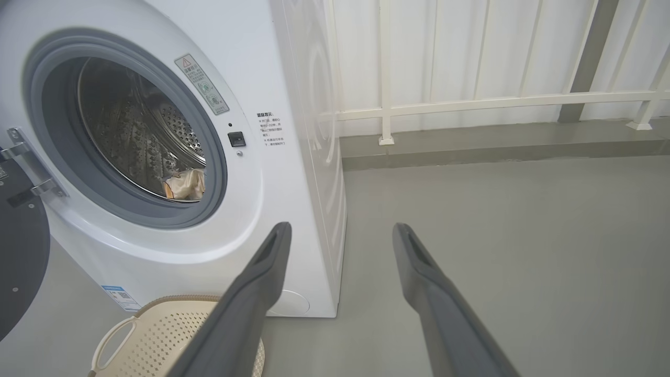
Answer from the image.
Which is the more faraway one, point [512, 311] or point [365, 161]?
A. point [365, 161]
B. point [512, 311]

A

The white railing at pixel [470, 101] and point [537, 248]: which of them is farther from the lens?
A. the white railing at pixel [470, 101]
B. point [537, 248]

A

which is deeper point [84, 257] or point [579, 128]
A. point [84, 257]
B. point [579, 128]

B

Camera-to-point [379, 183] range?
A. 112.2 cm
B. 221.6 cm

A

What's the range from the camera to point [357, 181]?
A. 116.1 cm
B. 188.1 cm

A

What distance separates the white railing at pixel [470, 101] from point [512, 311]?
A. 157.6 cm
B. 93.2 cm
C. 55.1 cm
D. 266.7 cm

B

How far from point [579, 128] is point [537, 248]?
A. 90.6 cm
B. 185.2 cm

A

